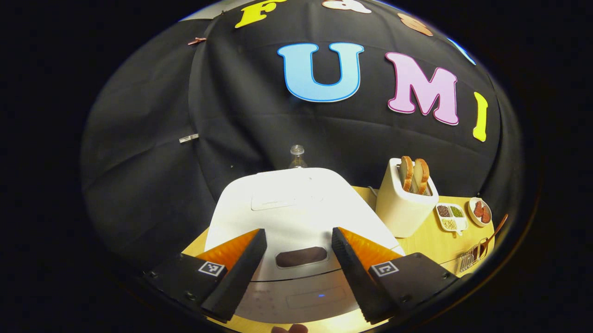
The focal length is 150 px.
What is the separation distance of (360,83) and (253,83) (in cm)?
41.6

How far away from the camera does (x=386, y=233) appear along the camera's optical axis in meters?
0.148

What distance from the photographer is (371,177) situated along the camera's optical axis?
1.796 ft

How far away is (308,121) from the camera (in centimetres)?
51.9

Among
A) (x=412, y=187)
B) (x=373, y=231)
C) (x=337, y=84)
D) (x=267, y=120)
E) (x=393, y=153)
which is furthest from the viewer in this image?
(x=267, y=120)

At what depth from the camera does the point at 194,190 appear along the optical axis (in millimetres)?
648

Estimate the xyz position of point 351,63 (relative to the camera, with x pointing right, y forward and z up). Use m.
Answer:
(0.188, 0.366, 0.418)

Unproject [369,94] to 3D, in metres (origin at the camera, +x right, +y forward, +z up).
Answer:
(0.246, 0.407, 0.294)

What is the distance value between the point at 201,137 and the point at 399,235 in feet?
2.993

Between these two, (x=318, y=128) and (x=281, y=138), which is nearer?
(x=318, y=128)

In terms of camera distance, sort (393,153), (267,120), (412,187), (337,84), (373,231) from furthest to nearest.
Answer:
1. (267,120)
2. (393,153)
3. (337,84)
4. (412,187)
5. (373,231)

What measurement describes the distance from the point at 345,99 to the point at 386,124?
0.579 ft

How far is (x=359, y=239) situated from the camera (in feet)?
0.378

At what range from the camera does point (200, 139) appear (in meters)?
0.630

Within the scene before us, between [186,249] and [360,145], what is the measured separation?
0.688m

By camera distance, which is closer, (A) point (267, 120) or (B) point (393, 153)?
(B) point (393, 153)

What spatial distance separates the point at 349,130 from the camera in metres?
0.492

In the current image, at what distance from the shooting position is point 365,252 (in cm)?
9.2

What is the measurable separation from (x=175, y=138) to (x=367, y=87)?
842mm

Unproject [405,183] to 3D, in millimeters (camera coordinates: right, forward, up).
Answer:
(235, 259, -35)

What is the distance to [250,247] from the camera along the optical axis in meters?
0.108

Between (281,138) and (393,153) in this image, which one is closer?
(393,153)

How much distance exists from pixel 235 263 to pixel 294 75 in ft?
1.959
